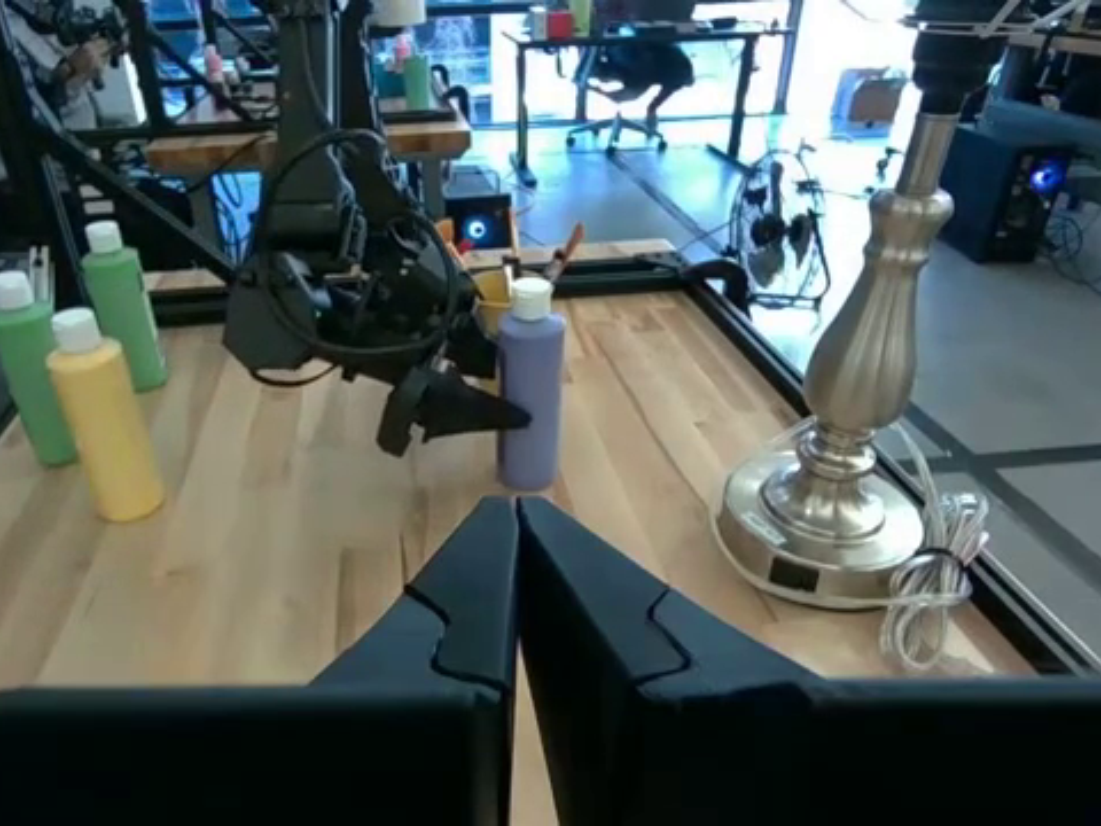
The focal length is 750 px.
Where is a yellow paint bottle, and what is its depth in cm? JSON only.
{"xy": [86, 363], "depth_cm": 49.9}
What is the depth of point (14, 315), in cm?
56.8
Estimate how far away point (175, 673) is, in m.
0.445
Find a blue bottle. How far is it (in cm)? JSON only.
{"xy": [531, 331], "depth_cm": 51.4}
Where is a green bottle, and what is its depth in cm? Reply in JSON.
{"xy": [111, 262], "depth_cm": 66.9}
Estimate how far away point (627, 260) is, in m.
0.947
